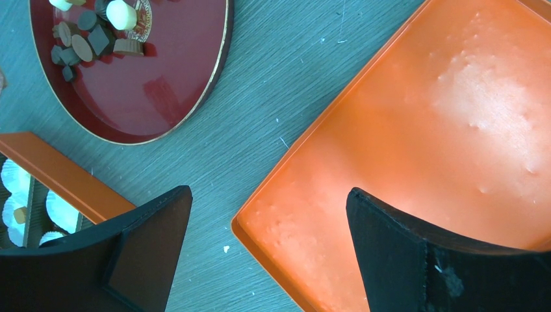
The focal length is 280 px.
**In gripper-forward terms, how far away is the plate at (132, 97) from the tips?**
approx. 20.7 centimetres

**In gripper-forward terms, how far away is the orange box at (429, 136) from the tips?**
approx. 8.8 centimetres

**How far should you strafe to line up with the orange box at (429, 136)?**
13.9 centimetres to the right

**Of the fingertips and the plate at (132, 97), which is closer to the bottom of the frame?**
the fingertips

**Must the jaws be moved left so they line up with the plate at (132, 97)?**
yes

